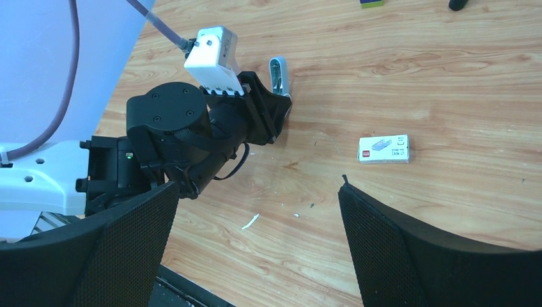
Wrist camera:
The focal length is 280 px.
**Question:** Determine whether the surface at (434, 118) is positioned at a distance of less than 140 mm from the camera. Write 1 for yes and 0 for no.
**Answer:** 0

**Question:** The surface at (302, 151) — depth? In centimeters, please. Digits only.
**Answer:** 39.7

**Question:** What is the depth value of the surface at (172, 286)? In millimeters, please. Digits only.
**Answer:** 427

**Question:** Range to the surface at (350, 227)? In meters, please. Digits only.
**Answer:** 0.129

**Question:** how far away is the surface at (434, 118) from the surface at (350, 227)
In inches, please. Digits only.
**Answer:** 10.4

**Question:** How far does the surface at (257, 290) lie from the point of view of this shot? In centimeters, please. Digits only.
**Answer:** 35.7

